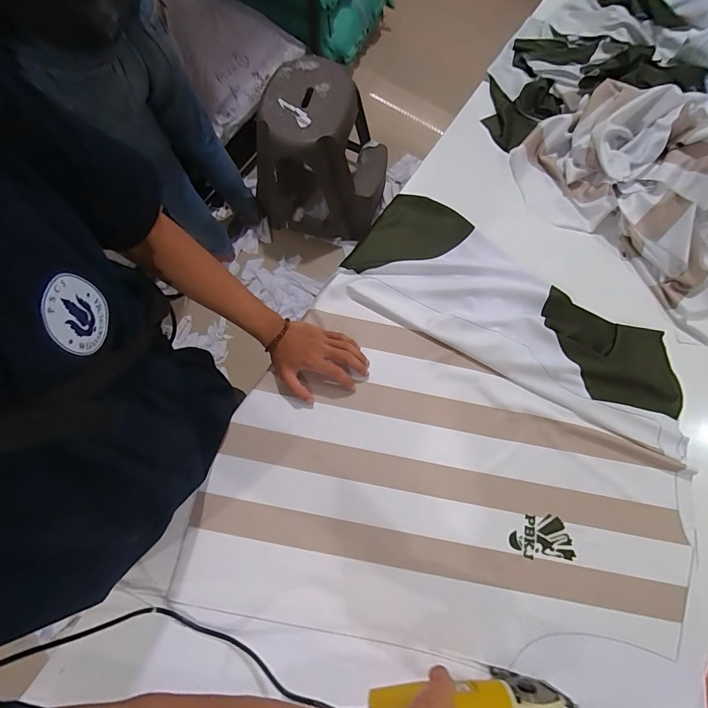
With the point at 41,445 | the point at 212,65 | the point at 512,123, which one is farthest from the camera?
the point at 212,65

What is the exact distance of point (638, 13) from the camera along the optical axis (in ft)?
2.584

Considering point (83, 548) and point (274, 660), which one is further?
point (274, 660)

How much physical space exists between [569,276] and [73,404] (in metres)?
0.759

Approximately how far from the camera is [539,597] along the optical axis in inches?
21.62

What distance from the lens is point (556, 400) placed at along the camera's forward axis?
61.8cm

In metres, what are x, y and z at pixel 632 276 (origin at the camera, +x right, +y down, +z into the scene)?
(0.513, -0.142, 0.695)

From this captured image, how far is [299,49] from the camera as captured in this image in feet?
5.342

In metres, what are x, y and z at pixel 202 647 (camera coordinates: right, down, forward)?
(-0.205, 0.399, 0.515)

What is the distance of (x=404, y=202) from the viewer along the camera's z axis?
71.3 centimetres

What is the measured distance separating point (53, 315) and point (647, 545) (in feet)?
2.587

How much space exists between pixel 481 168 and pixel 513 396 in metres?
0.477

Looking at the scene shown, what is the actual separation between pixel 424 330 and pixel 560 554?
39.8 cm

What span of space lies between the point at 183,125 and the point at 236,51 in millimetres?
572

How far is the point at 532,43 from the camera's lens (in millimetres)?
817

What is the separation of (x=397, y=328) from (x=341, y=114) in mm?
942

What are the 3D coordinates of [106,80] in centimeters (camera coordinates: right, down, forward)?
(-49.8, -55.1, 76.0)

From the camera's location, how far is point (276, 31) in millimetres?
1591

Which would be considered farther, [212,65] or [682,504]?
[212,65]

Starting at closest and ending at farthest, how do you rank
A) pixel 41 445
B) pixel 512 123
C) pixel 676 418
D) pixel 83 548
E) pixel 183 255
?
pixel 41 445 → pixel 83 548 → pixel 183 255 → pixel 676 418 → pixel 512 123

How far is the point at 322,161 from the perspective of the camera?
122.3 centimetres

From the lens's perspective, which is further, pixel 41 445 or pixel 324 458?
pixel 324 458

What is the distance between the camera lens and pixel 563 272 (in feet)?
2.304
